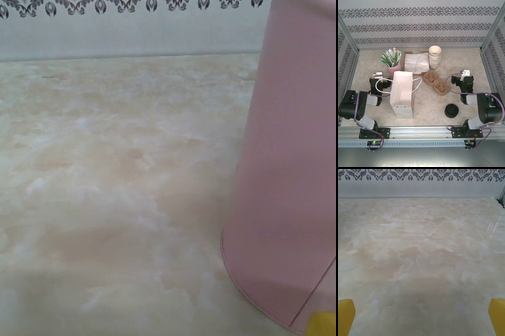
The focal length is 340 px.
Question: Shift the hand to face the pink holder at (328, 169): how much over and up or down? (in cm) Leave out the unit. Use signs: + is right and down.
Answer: [5.7, -3.8]

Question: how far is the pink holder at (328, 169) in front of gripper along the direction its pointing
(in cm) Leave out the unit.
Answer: 2.6

